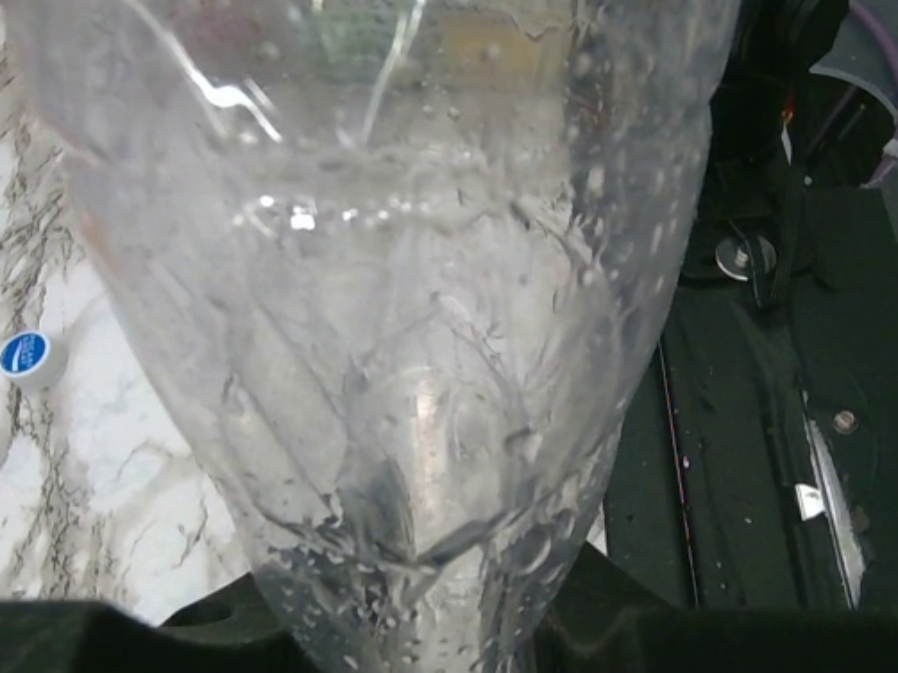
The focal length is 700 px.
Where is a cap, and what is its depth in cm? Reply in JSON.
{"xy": [33, 358], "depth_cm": 36.9}
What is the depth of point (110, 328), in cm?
39.0
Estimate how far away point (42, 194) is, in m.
0.443
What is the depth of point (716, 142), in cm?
37.2
